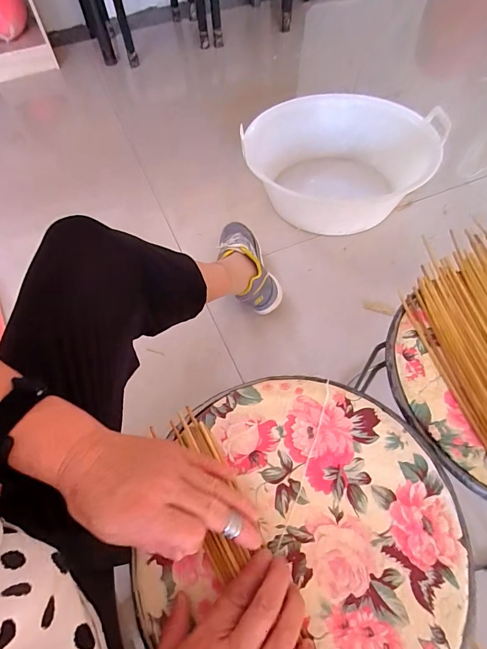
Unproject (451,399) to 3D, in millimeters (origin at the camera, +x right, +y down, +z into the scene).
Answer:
(210, 76, 378)

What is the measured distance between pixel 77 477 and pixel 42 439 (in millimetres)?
40

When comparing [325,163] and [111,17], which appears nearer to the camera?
[325,163]

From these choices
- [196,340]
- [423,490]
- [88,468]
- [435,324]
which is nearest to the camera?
[88,468]

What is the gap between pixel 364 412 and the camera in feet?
1.214

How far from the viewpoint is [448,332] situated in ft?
1.368

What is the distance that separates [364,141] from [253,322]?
0.679m

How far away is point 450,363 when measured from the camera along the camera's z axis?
39.8cm

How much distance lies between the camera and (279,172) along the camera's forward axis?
1.082 m

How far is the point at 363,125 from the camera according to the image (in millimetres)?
1065

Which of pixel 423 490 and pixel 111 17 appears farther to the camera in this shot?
pixel 111 17

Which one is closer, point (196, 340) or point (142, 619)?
point (142, 619)

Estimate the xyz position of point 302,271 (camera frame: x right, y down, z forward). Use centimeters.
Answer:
(14.2, -12.7, 89.9)

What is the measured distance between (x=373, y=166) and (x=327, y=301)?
47.3cm

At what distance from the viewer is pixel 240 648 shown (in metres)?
0.244

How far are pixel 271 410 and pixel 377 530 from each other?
0.447 feet

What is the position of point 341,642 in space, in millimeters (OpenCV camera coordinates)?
(73, 237, 278)

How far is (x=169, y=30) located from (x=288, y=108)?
1473 millimetres

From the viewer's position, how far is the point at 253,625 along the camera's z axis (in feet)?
0.829

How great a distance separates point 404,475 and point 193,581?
0.202m

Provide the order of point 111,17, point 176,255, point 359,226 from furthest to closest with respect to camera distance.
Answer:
1. point 111,17
2. point 359,226
3. point 176,255

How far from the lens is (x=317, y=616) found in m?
0.287

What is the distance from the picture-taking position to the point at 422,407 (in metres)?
0.376
